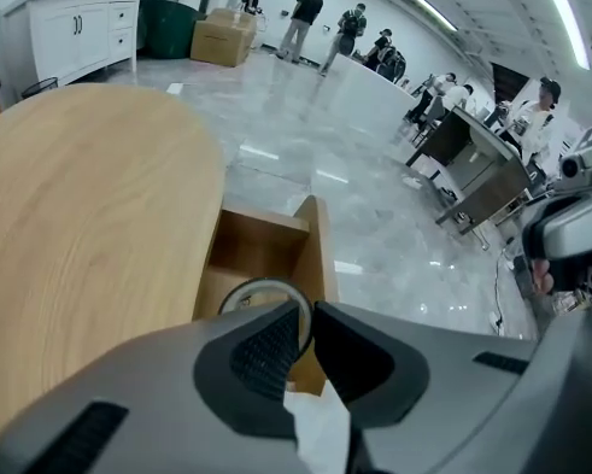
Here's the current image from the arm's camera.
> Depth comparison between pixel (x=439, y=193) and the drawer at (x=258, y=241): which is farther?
Pixel (x=439, y=193)
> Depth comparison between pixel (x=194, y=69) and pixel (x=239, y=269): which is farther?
Pixel (x=194, y=69)
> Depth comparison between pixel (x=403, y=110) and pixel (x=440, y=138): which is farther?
Pixel (x=403, y=110)
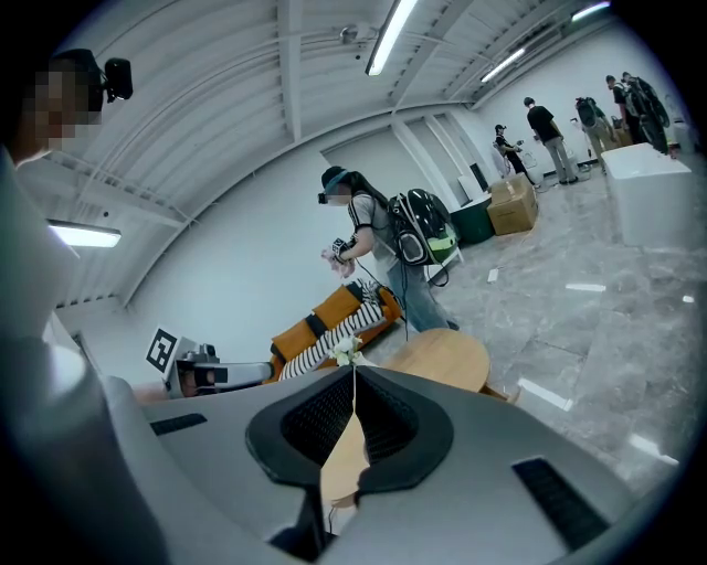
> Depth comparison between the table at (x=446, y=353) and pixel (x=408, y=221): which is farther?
Pixel (x=408, y=221)
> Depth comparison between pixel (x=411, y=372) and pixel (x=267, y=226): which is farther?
Pixel (x=267, y=226)
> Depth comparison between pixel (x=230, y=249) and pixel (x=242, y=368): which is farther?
Pixel (x=230, y=249)
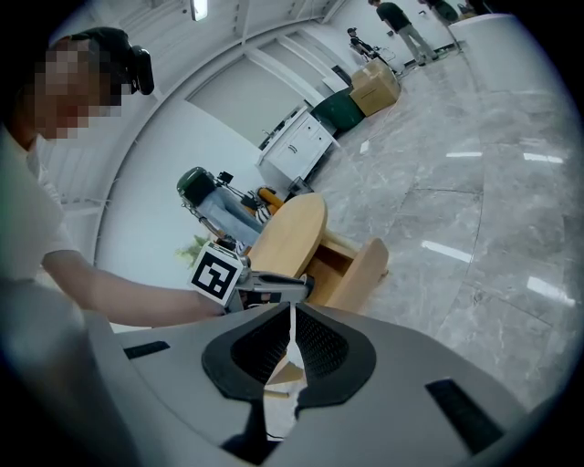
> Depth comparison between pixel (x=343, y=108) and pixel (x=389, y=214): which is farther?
Pixel (x=343, y=108)
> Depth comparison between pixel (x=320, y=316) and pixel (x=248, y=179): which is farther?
Pixel (x=248, y=179)
